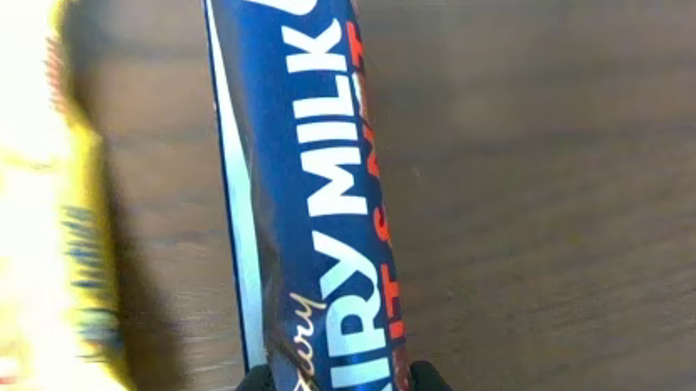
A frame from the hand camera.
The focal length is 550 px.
Work out how far the surface at (0, 218) is from the camera's viewpoint. Give it in cm. A rough figure will do.
12 cm

dist the surface at (245, 271) to the surface at (480, 44), in cm? A rough figure will do.
9 cm

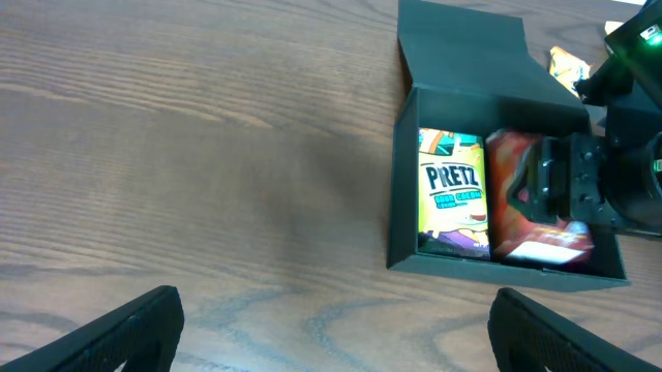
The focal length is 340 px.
Work out how far the surface at (40, 302) is from the camera's viewpoint. Give it in cm. A rough figure will do.
31 cm

dist the surface at (148, 203) to the surface at (605, 172), in cm? A rough figure will do.
40 cm

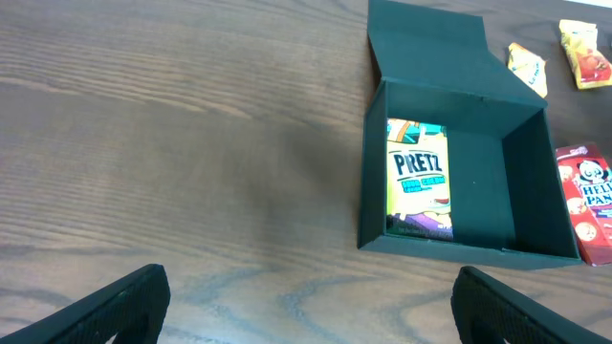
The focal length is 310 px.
Work out how far the surface at (76, 238) is from the camera's viewpoint. Give it in cm. A rough figure will do.
33 cm

dist the surface at (129, 119) to the surface at (446, 320), in cm? A rough figure will do.
44 cm

